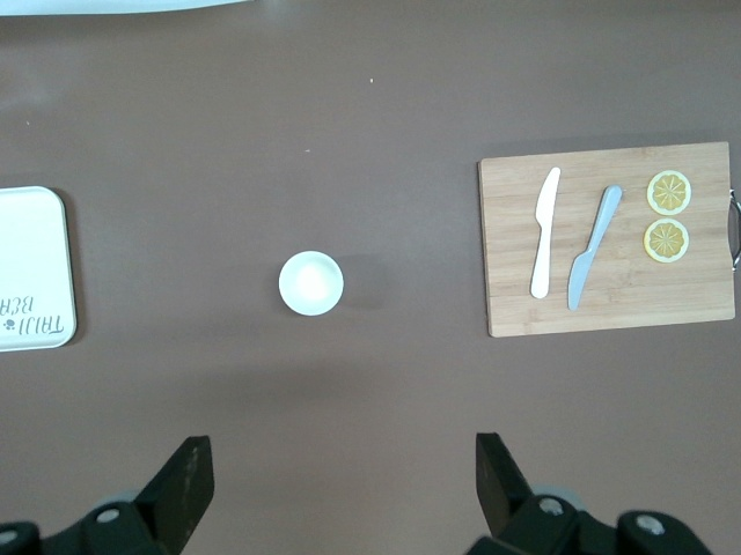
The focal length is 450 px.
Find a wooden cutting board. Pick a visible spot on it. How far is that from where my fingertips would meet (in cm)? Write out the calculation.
Where the fingertips would meet: at (343, 442), depth ~ 16.4 cm
Wooden cutting board: at (631, 289), depth ~ 59.3 cm
Ahead = object depth - fingertip depth = 59.3 - 16.4 = 42.9 cm
Right of the fingertips ~ 35.5 cm
Down from the fingertips ~ -4.6 cm
Straight-line distance = sqrt(ahead**2 + right**2 + down**2) = sqrt(42.9**2 + 35.5**2 + (-4.6)**2) = 55.9 cm
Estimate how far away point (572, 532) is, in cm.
9.6
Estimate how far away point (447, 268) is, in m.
0.609
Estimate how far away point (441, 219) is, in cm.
60.6
